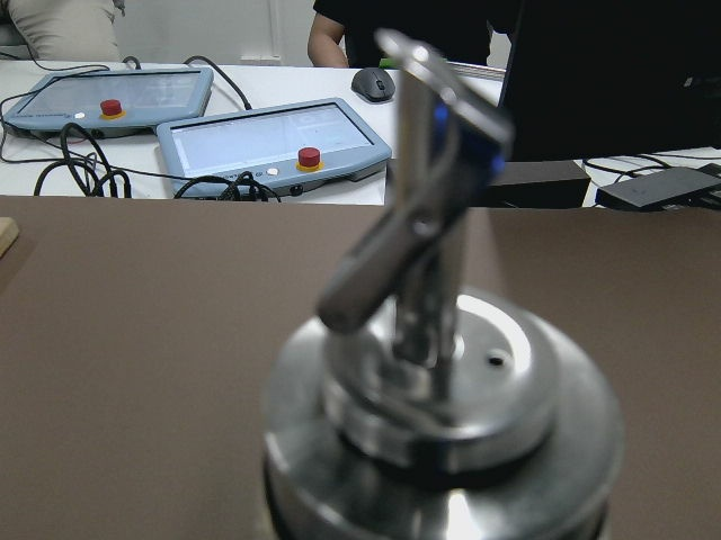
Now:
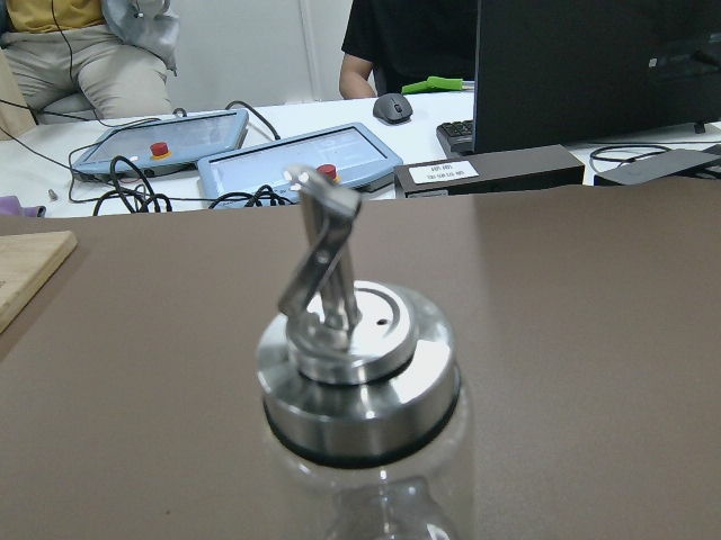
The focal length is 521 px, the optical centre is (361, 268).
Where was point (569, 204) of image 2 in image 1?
[592, 230]
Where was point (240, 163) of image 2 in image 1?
[206, 134]
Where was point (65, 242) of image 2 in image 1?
[5, 232]
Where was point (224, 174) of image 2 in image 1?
[189, 146]
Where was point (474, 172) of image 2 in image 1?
hidden
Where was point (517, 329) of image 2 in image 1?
hidden
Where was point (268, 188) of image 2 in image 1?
[249, 174]
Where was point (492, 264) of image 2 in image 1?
[519, 301]
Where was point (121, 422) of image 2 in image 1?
[87, 497]
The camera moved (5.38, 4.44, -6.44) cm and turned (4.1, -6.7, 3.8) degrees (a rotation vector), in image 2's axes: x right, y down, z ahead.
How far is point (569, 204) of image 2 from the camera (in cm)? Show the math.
In image 1: (592, 230)
Lens distortion: small
Corrected for the turn = (592, 230) rotated by (-4.1, 6.7, -3.8) degrees = (666, 248)
Disparity in x = 666 - 569 = 97 px
Pixels from centre = 666 - 361 = 305 px
Depth = (focal length * move right - pixels from centre * move ahead) / disparity = (521 * 5.38 - 305 * (-6.44)) / 97 = (2802.98 - (-1964.2)) / 97 = 4767.18 / 97 = 49.1 cm
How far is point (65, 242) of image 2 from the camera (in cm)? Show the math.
In image 1: (5, 232)
Lens distortion: small
Corrected for the turn = (5, 232) rotated by (-4.1, 6.7, -3.8) degrees = (88, 291)
Disparity in y = 291 - 242 = 49 px
Pixels from centre = 291 - 268 = 23 px
Depth = (focal length * move down - pixels from centre * move ahead) / disparity = (521 * 4.44 - 23 * (-6.44)) / 49 = (2313.24 - (-148.12)) / 49 = 2461.36 / 49 = 50.2 cm
